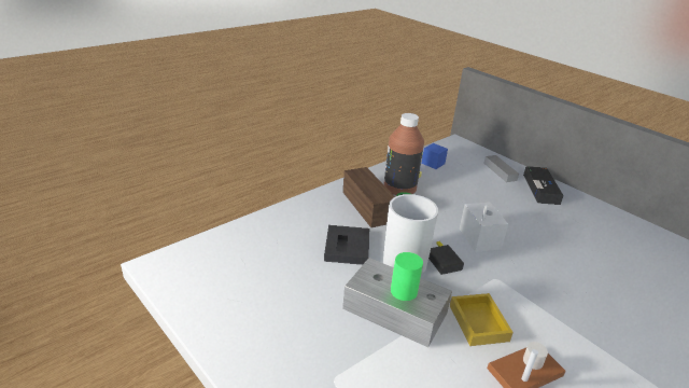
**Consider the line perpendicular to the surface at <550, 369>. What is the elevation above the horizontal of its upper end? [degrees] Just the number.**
89

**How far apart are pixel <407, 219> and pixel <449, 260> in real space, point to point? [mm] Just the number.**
117

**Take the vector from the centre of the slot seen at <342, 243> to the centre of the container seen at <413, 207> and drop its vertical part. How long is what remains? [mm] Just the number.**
99

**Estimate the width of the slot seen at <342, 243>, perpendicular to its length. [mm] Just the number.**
16

